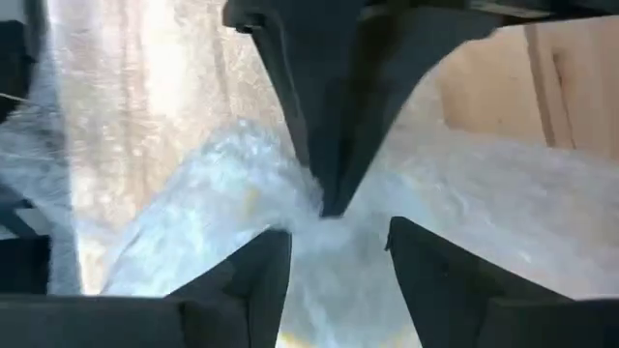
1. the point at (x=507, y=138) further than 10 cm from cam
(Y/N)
Y
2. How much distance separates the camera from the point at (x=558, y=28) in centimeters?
23.2
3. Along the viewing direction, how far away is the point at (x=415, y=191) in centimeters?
24.2
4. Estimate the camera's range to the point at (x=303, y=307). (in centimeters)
21.7
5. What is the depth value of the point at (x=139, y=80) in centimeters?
25.3
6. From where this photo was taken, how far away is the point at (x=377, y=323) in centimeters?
22.6
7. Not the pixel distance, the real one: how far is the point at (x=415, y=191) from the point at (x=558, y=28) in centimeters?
16.2
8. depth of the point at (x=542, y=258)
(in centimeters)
23.1
